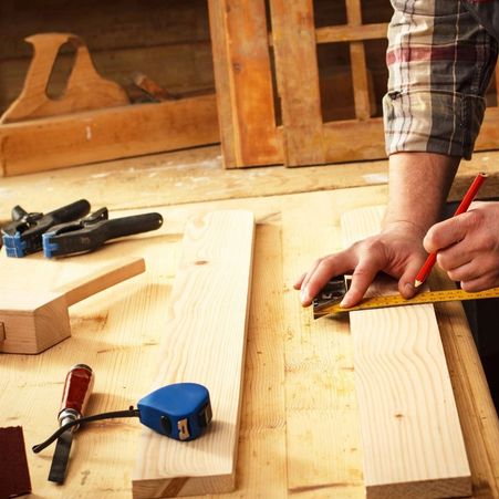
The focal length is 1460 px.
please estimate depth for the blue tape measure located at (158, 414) Depth: 1.46 m.
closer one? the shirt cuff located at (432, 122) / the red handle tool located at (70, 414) Should be the red handle tool.
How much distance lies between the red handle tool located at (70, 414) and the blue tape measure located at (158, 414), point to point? Around 0.11 m, point to point.
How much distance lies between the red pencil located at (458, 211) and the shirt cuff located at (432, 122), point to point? Somewhere around 0.20 m.
